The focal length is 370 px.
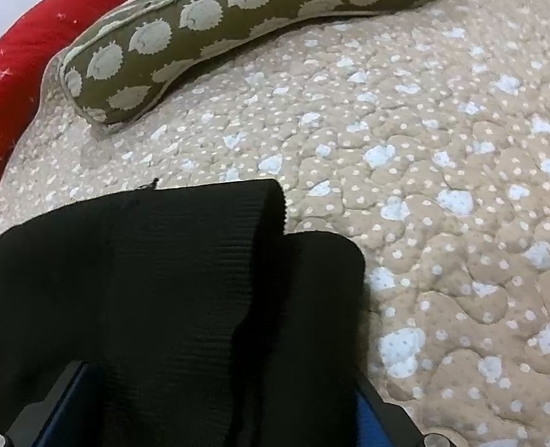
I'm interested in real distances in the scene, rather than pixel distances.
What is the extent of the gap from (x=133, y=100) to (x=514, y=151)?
337mm

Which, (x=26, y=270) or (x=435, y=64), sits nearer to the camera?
(x=26, y=270)

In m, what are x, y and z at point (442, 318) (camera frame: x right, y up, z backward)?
(0.056, -0.029, -0.110)

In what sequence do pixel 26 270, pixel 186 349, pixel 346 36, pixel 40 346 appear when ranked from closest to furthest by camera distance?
pixel 186 349 < pixel 40 346 < pixel 26 270 < pixel 346 36

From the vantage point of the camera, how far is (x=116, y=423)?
9.5 cm

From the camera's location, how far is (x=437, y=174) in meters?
0.153

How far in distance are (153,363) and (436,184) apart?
130mm

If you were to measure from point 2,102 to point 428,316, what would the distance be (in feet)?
2.024

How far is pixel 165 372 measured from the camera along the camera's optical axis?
9.7 cm

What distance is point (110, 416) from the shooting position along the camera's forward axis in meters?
0.096

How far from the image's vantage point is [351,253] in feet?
0.407

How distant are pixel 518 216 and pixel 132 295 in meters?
0.145

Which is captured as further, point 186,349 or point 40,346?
point 40,346

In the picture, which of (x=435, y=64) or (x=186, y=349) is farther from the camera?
(x=435, y=64)

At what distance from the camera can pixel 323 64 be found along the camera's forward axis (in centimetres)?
27.2

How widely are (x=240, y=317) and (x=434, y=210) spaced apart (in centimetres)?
9.2

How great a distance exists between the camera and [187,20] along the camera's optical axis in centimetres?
30.1

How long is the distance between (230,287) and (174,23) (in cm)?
29.8

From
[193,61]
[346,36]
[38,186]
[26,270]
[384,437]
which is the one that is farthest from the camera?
[38,186]

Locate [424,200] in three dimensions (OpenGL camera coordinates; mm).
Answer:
(62, 11, -146)

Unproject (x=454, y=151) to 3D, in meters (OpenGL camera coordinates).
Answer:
(0.084, 0.035, -0.157)

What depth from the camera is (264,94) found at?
0.896ft

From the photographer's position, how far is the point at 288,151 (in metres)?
0.207
